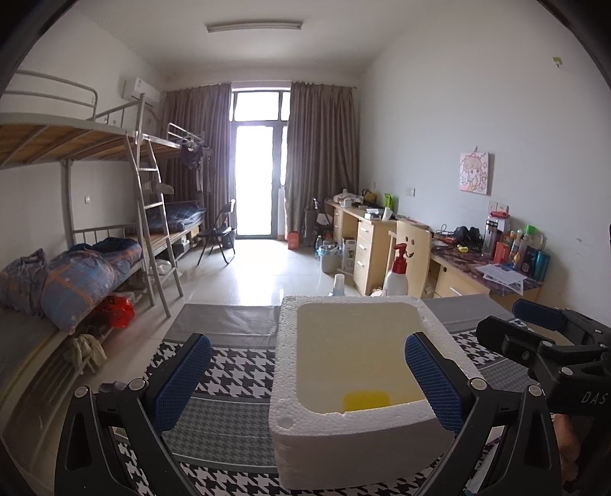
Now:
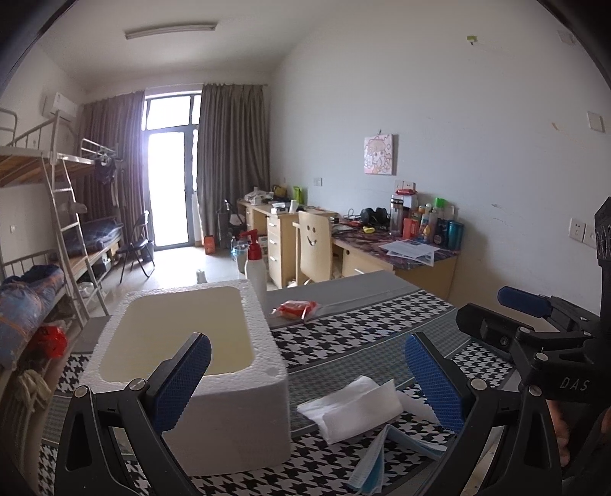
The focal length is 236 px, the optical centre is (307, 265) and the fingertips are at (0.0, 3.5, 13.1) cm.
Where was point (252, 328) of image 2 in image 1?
[450, 350]
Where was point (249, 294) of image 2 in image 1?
[428, 313]
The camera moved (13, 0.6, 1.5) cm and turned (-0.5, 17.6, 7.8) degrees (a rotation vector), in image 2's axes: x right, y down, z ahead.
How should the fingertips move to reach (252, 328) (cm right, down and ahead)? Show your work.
Match in image 1: (450, 350)
Lens distortion: too large to triangulate
Depth: about 19.9 cm
Right of the camera: about -4.9 cm
Down from the camera: about 5.5 cm
Offset = (right, down, depth) - fingertips = (-4.9, 5.5, 19.9) - (0.0, 3.5, 13.1) = (-4.9, 2.0, 6.8) cm
Would closing now pinch that exact spot? no
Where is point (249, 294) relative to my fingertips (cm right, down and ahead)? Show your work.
Match in image 1: (428, 313)
Lens distortion: too large to triangulate
Depth: about 25.7 cm
Right of the camera: about -6.5 cm
Down from the camera: about 3.2 cm
Offset = (right, down, depth) - fingertips = (-6.5, 3.2, 25.7) - (0.0, 3.5, 13.1) = (-6.5, -0.3, 12.6) cm
Would closing now pinch that exact spot? no
